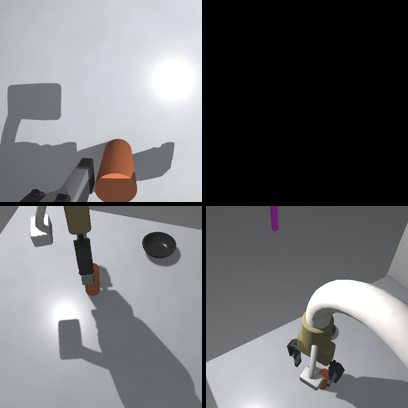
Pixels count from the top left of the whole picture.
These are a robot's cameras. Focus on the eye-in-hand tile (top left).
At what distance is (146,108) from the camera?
16.0cm

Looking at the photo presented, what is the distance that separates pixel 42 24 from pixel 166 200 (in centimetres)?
29.5

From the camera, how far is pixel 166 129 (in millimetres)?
158

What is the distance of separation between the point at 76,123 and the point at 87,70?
0.202 ft

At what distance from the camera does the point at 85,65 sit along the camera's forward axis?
0.540ft

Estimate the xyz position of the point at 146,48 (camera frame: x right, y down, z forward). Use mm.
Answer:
(49, -59, 154)

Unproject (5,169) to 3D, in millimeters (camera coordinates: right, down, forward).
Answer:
(-166, 113, 200)

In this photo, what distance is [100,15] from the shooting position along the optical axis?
15.7 centimetres

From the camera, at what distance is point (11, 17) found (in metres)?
0.174

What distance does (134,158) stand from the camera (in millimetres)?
167

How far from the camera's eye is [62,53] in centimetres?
16.7

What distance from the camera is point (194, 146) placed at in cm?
15.5

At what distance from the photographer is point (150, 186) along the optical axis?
16.8cm

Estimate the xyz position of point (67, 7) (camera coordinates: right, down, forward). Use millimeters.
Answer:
(-46, -117, 162)
